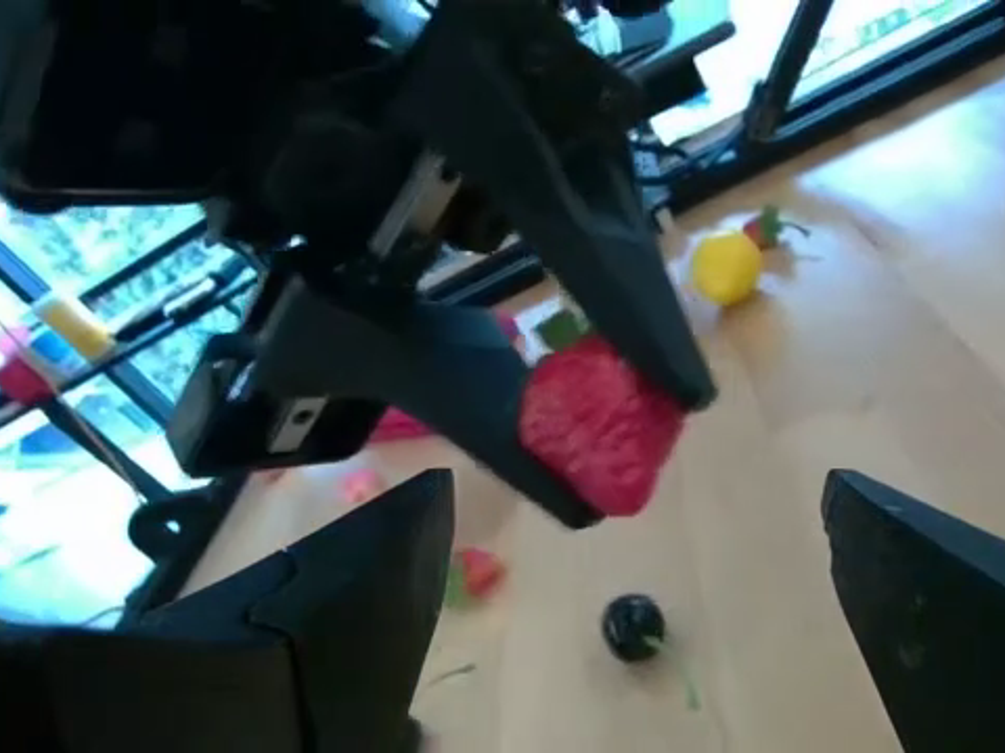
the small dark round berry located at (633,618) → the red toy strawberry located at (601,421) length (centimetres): 16
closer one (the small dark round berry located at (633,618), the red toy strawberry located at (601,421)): red toy strawberry
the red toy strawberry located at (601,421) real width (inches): 1
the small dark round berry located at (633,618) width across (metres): 0.02
